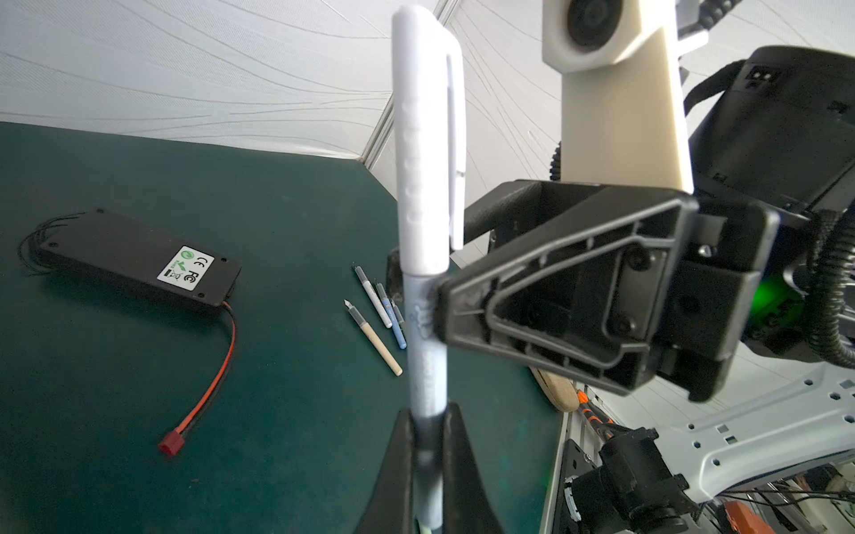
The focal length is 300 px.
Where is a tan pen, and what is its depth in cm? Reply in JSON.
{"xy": [366, 329], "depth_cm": 41.6}
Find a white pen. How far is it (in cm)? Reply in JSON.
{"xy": [425, 49], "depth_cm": 6.4}
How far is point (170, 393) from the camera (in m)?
0.256
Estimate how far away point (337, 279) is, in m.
0.461
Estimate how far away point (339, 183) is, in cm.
66.9
